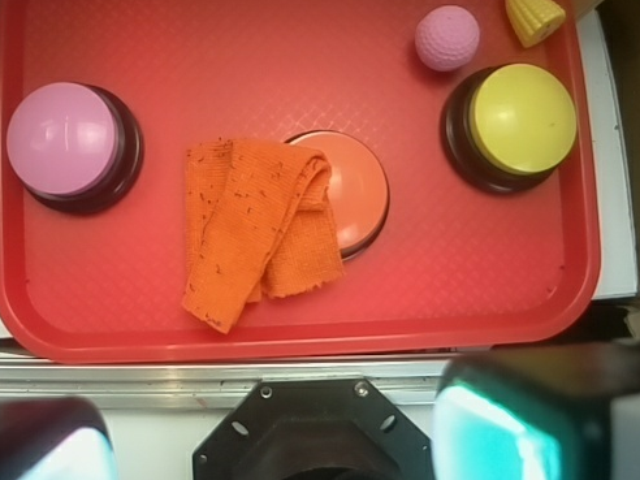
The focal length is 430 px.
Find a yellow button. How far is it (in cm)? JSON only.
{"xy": [524, 126], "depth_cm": 26.8}
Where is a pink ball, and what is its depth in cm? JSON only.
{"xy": [449, 30], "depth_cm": 27.3}
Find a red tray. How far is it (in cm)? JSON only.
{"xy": [276, 46], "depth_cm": 30.2}
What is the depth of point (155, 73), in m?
0.304
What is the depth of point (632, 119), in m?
0.298
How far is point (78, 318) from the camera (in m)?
0.317
